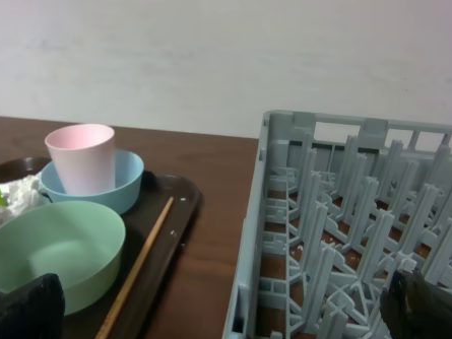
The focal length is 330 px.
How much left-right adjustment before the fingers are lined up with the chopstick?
Left by 0.089 meters
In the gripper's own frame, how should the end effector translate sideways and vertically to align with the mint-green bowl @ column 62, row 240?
Left by 0.161 meters; down by 0.123 meters
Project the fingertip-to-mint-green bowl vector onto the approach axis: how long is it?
0.208 meters
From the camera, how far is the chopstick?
0.267 meters
